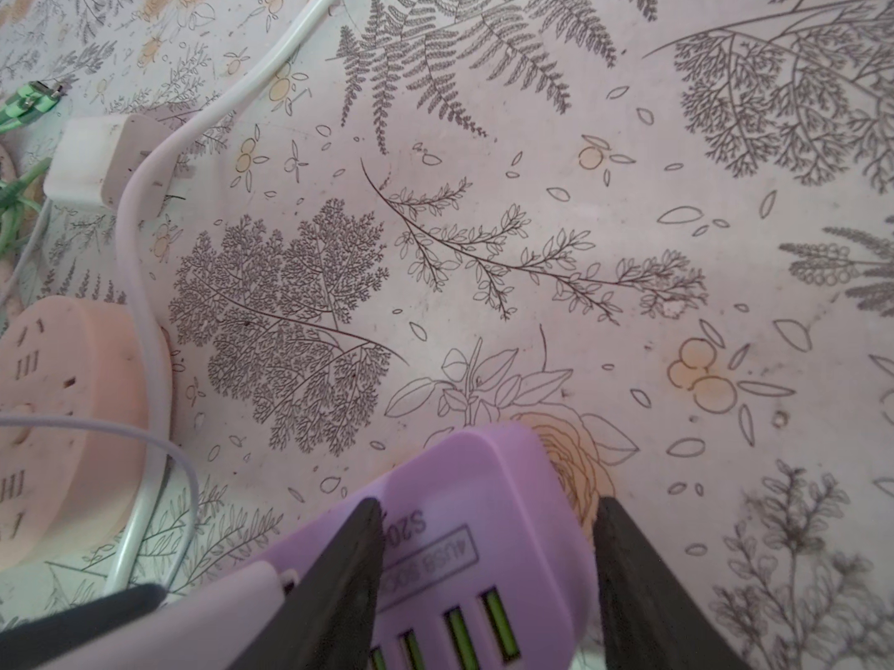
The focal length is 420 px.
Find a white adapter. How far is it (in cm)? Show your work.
Pixel: (104, 147)
Endpoints: (64, 205), (128, 114)
Span in pixels = sqrt((128 - 64)^2 + (205 - 114)^2) = 111 px
True span: about 5.9 cm
Distance = focal length * true span / span in pixels = 420 * 5.9 / 111 = 22.3 cm
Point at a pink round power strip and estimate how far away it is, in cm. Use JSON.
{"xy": [45, 484], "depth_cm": 15.4}
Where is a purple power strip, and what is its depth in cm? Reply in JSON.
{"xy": [482, 527], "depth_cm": 8.9}
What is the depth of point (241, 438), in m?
0.16
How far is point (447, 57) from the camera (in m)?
0.16
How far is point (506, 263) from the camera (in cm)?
13.5
